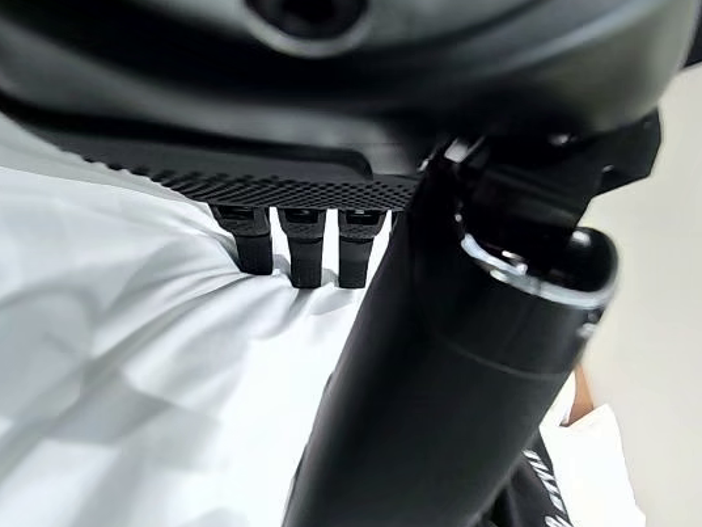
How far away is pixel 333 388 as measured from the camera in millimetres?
71

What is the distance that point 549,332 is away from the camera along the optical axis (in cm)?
5.1

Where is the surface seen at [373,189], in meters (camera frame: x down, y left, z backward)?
(-0.015, -0.005, -0.080)

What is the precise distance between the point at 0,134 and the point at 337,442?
6.76 inches

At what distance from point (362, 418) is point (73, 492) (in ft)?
0.48

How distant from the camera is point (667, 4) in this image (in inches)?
1.66

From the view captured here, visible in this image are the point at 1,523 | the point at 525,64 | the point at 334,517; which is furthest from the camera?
the point at 1,523

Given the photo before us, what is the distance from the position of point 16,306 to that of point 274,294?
99mm

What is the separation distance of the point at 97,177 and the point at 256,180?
0.474 ft

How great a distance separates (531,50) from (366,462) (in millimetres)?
63

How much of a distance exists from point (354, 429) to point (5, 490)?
157 mm

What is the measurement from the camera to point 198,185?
80mm

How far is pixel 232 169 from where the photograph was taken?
7.1cm

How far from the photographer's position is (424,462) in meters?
0.06

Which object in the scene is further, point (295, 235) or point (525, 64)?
point (295, 235)

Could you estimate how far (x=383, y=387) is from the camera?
2.41 inches

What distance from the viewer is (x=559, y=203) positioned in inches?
2.16

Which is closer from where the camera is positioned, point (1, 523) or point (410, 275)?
point (410, 275)

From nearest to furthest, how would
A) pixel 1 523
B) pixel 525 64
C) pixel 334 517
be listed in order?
pixel 525 64 < pixel 334 517 < pixel 1 523

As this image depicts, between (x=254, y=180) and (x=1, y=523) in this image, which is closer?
(x=254, y=180)

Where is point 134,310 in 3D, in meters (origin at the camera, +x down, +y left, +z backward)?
(0.020, 0.092, -0.167)

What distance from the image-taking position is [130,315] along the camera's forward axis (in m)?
0.17

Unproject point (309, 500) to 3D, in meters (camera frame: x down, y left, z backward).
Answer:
(0.045, 0.008, -0.074)
